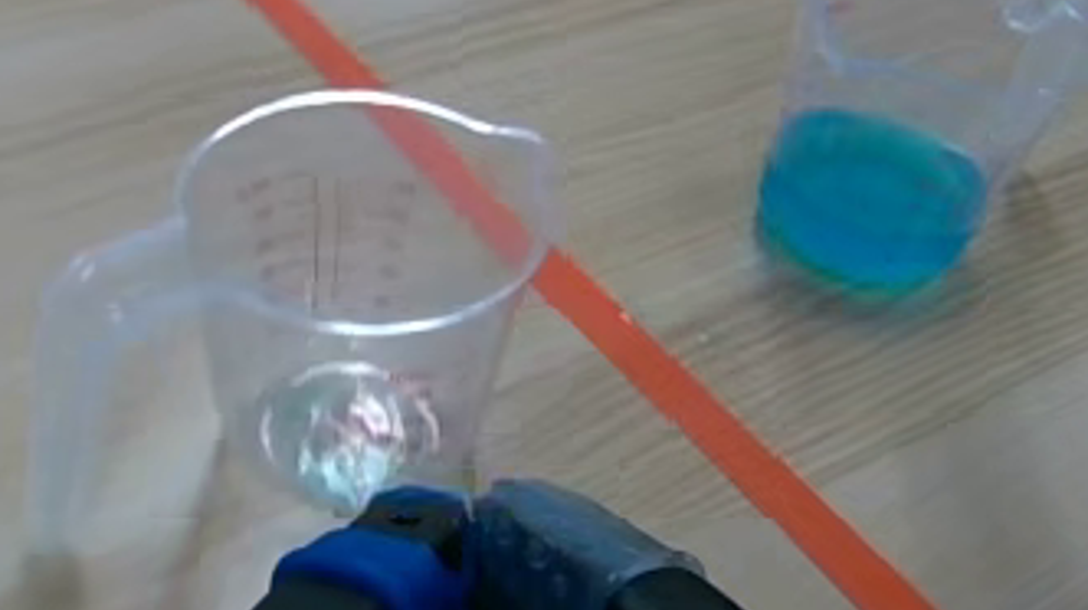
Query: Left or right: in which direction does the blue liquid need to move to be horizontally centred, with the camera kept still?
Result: Left
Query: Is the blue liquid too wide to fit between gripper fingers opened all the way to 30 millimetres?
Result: Yes
